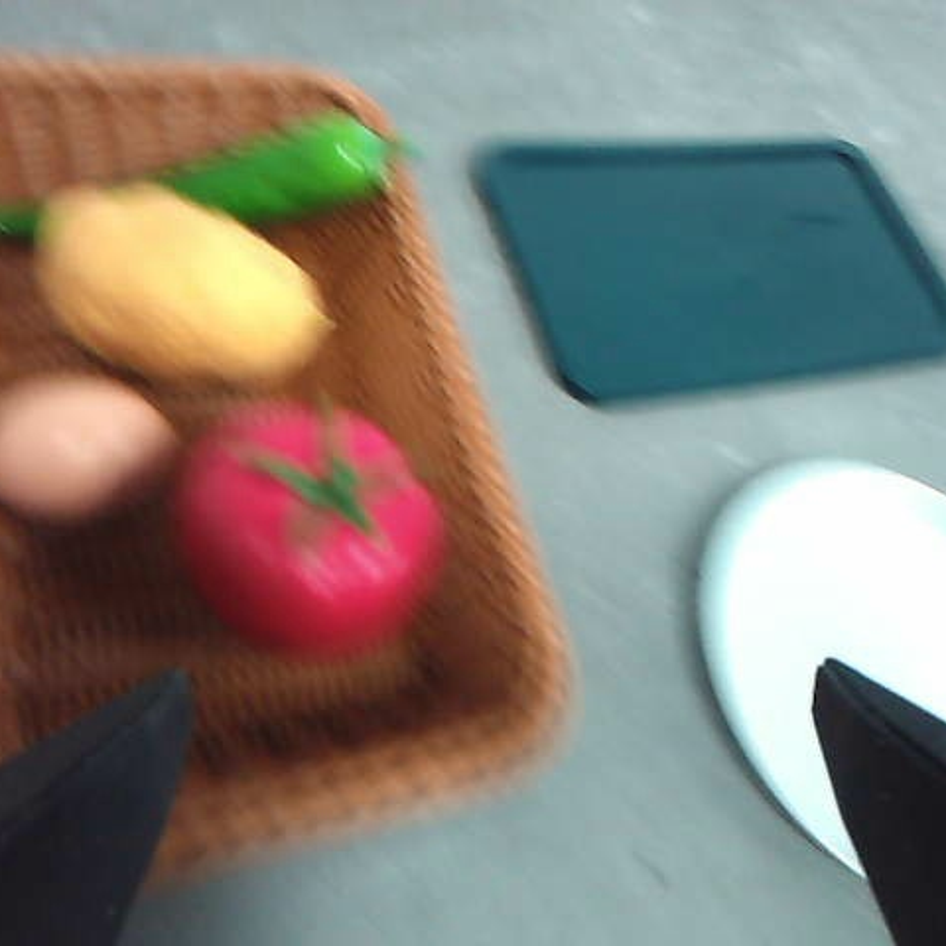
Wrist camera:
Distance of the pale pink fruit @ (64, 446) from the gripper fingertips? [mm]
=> 226 millimeters
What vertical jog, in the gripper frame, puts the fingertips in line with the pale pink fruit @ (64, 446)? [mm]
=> 23 millimeters down
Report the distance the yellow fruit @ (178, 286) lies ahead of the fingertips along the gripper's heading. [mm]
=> 208 millimeters
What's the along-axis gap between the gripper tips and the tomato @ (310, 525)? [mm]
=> 141 millimeters
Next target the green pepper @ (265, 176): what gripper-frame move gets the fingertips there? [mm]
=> 97 millimeters left, 57 millimeters up, 272 millimeters forward
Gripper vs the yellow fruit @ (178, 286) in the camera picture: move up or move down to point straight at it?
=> up
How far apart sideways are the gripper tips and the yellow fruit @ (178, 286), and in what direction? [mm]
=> 114 millimeters left
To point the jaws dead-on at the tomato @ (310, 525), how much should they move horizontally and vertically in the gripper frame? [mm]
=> 60 millimeters left, 37 millimeters down
